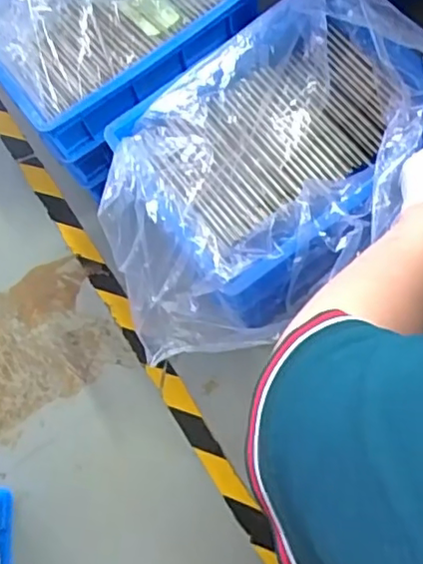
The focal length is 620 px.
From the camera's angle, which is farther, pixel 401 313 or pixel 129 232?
pixel 129 232

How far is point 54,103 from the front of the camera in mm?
916

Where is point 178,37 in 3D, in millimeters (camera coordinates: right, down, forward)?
(-51, -374, 907)

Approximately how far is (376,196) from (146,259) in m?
0.30

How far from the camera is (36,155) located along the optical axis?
1204mm

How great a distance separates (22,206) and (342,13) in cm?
71.1

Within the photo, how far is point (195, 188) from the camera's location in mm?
832

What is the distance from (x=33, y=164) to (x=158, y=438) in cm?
57.7

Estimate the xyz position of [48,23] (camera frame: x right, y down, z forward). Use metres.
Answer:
(-0.256, -0.406, 0.926)

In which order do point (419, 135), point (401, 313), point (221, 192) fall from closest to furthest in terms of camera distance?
point (401, 313)
point (419, 135)
point (221, 192)

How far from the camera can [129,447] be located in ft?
3.50

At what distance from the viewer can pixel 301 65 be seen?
35.24 inches

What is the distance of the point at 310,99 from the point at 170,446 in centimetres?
61.1

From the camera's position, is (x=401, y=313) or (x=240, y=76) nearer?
(x=401, y=313)

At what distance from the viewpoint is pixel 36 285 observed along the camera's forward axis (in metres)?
1.15

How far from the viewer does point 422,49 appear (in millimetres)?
793

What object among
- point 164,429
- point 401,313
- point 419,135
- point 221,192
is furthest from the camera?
point 164,429

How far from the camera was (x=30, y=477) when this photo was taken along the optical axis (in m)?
1.06

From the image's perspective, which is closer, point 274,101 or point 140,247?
point 140,247

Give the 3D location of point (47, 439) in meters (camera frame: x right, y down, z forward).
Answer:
(-0.276, 0.260, 1.066)

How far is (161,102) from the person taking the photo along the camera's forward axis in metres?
0.83

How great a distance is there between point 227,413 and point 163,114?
19.55 inches

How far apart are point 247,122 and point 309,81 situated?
119 mm
